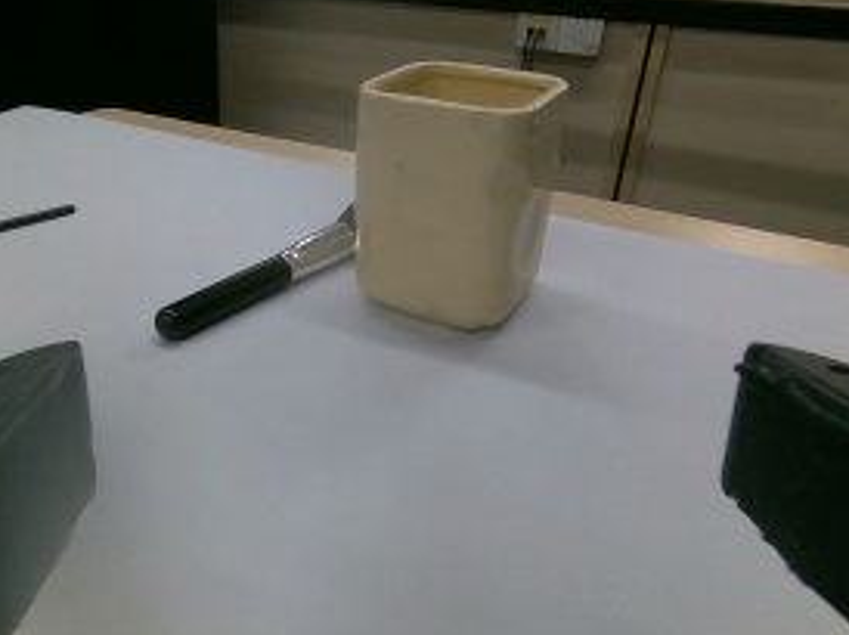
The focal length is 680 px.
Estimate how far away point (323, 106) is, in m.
1.724
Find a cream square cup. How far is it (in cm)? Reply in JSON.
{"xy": [457, 196], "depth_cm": 29.0}
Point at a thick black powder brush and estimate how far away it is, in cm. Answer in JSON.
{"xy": [255, 280], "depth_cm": 34.7}
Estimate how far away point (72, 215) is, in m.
0.450
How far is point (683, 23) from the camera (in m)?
0.991
